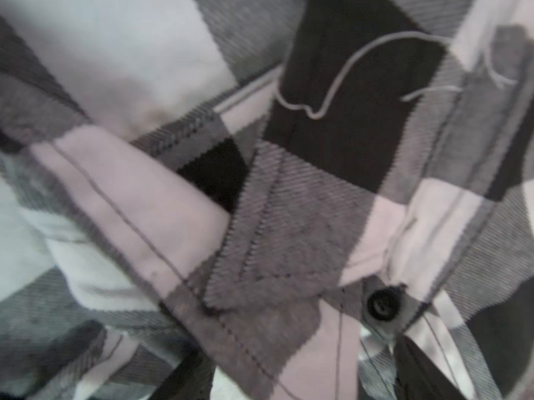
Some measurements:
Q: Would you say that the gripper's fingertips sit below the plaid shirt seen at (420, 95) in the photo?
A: yes
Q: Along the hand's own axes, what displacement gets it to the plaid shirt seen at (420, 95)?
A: 32 millimetres to the right, then 83 millimetres up, then 14 millimetres forward
